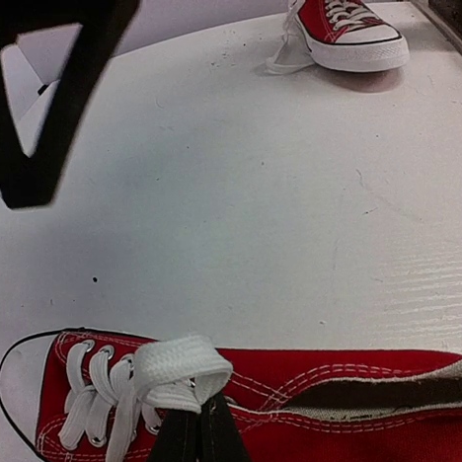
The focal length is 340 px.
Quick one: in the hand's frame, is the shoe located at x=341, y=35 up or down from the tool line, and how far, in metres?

Shift 0.141 m up.

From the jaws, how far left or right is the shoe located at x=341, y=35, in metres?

Should be 0.130 m right.

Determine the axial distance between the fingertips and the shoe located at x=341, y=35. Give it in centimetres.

Around 25.4 cm to go.

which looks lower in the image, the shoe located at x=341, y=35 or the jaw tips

The jaw tips are lower in the image.

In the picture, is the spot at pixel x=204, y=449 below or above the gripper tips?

The spot at pixel x=204, y=449 appears below the gripper tips in the picture.

